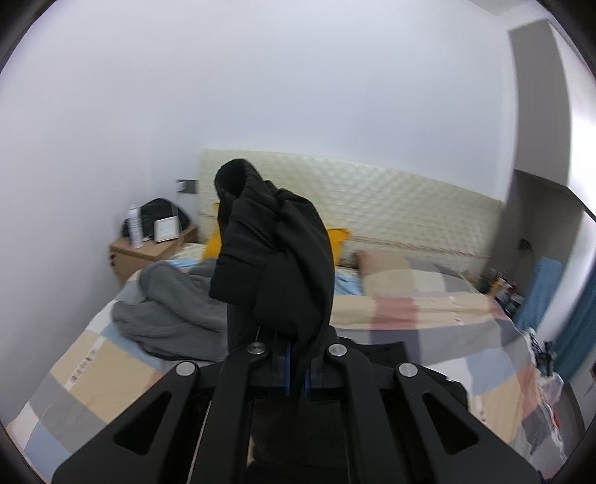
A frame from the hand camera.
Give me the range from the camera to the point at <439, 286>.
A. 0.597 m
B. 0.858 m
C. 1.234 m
B. 0.858 m
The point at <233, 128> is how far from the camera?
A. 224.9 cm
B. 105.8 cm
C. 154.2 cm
B. 105.8 cm
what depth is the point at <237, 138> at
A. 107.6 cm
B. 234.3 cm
A. 107.6 cm
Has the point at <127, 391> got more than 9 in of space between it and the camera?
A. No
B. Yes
B. Yes
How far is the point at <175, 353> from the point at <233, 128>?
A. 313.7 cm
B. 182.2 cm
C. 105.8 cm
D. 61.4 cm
C. 105.8 cm
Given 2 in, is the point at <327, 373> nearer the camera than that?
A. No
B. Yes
A. No
